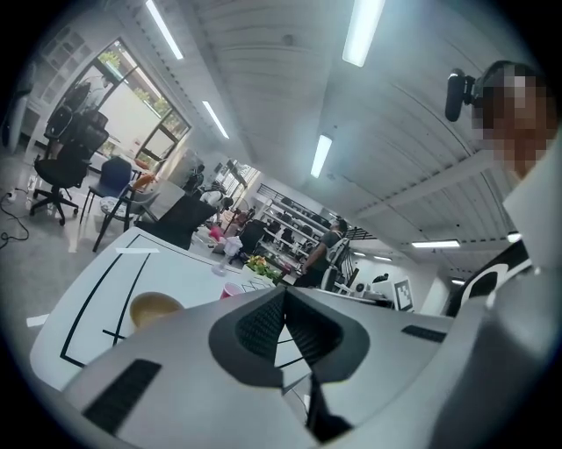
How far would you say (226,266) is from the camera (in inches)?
26.31

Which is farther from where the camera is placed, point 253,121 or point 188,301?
point 253,121

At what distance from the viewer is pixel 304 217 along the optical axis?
3.637 m

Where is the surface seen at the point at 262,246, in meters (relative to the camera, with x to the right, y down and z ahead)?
(-0.533, 0.596, 3.358)

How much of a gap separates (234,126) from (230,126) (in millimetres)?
267

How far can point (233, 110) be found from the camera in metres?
2.308

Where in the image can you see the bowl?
(154, 307)

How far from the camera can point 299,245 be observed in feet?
11.583

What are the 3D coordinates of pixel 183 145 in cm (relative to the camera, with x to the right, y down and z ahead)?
(-311.0, -246.1, 321.2)

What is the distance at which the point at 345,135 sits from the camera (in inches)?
69.41

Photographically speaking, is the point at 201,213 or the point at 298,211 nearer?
the point at 201,213

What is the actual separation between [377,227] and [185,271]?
4.773 meters

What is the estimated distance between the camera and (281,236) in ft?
11.682

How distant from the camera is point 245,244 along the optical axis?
311.0 cm

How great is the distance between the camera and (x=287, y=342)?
352mm

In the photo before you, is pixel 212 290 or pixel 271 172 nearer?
pixel 212 290

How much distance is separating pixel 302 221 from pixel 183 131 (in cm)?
482.6

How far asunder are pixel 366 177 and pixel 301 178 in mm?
1915
